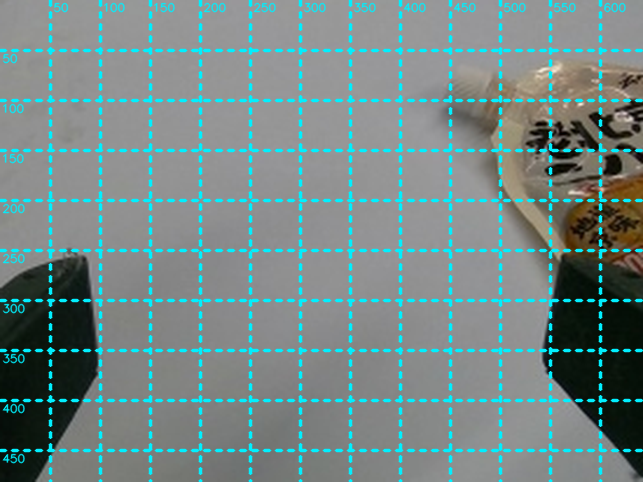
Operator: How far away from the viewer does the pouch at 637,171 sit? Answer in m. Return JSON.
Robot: {"estimate_m": 0.208}
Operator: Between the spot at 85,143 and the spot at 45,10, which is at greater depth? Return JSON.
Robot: {"estimate": "spot at 45,10"}
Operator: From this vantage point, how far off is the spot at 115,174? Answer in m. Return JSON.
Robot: {"estimate_m": 0.214}
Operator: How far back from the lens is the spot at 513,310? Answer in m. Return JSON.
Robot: {"estimate_m": 0.181}
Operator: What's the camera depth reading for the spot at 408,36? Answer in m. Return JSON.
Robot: {"estimate_m": 0.289}
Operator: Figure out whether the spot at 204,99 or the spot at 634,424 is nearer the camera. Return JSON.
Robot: {"estimate": "spot at 634,424"}
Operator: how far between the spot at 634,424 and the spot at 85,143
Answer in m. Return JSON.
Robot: {"estimate_m": 0.225}
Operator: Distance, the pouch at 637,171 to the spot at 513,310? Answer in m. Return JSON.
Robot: {"estimate_m": 0.079}
